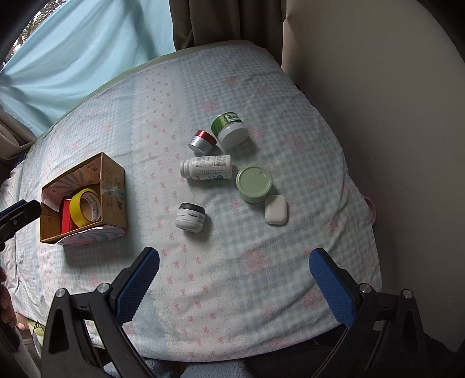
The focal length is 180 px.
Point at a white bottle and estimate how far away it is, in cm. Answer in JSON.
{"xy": [208, 168], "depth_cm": 34.7}
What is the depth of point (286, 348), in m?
0.282
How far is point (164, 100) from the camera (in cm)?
45.9
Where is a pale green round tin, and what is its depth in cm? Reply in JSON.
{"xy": [254, 183], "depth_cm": 33.5}
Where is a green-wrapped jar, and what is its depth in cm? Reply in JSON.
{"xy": [230, 130], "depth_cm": 34.1}
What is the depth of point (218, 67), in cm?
48.1
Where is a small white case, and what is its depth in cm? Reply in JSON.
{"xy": [276, 214], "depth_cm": 33.8}
